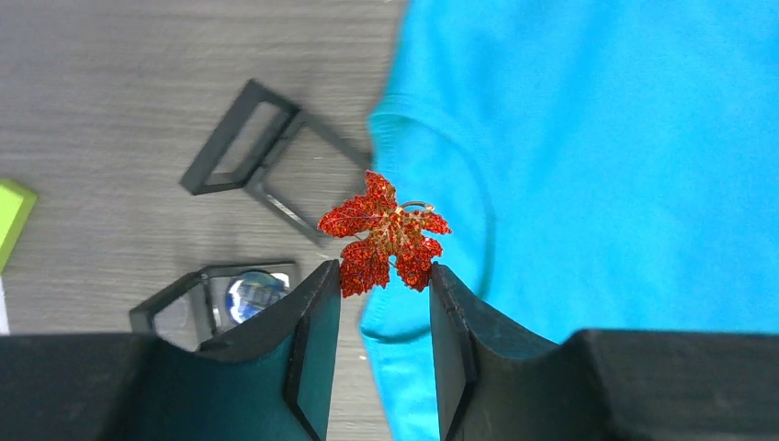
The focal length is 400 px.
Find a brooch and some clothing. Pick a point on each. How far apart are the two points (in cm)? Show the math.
Brooch: at (385, 237), depth: about 14.1 cm
Clothing: at (625, 138), depth: about 27.4 cm
Offset in the image plane: about 17.7 cm
Depth offset = 27.4 - 14.1 = 13.3 cm
Straight-line distance = sqrt(offset in the image plane^2 + depth offset^2) = sqrt(17.7^2 + 13.3^2) = 22.1 cm
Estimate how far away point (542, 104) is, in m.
0.270
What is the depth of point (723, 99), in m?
0.268
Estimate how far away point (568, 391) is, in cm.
3.9
